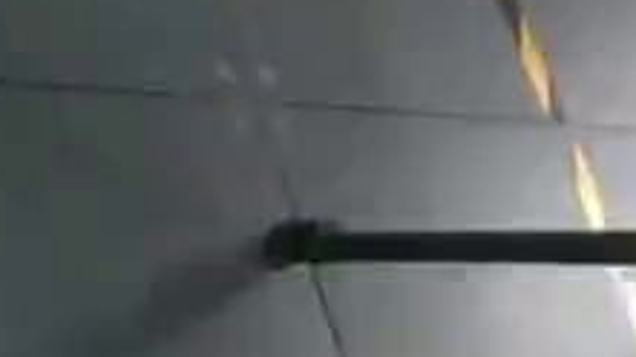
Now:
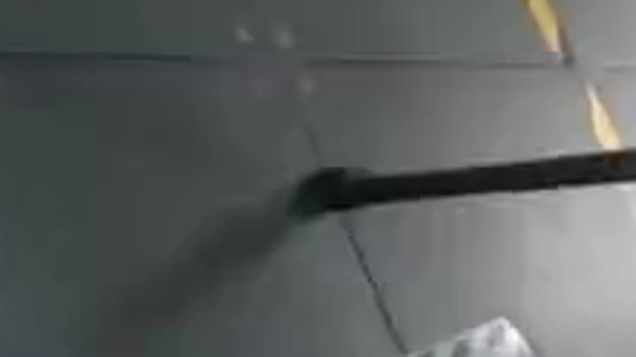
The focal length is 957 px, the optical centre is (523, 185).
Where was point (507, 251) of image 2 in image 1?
[481, 315]
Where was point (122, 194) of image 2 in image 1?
[77, 235]
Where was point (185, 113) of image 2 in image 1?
[154, 152]
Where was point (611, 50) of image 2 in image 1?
[601, 109]
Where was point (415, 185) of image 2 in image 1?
[388, 246]
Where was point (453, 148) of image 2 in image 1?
[431, 201]
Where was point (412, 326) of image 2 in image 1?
out of view
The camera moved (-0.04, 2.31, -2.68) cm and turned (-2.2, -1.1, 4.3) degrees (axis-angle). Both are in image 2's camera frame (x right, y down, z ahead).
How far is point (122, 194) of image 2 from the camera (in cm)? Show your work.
In image 1: (77, 235)
Lens distortion: small
With the camera's turn undone = (77, 235) rotated by (2.2, 1.1, -4.3) degrees = (104, 230)
Parallax in y = 230 − 194 = 36 px
Pixels from centre = 230 − 185 = 45 px
Depth = (focal length × move down − pixels from centre × move ahead) ÷ parallax = (957 × 2.31 − 45 × (-2.68)) ÷ 36 = (2210.67 − (-120.6)) ÷ 36 = 2331.27 ÷ 36 = 64.8 cm
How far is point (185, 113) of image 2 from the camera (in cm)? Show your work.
In image 1: (154, 152)
Lens distortion: small
With the camera's turn undone = (154, 152) rotated by (2.2, 1.1, -4.3) degrees = (172, 142)
Parallax in y = 142 − 113 = 29 px
Pixels from centre = 142 − 185 = -43 px
Depth = (focal length × move down − pixels from centre × move ahead) ÷ parallax = (957 × 2.31 − (-43) × (-2.68)) ÷ 29 = (2210.67 − 115.24) ÷ 29 = 2095.43 ÷ 29 = 72.3 cm
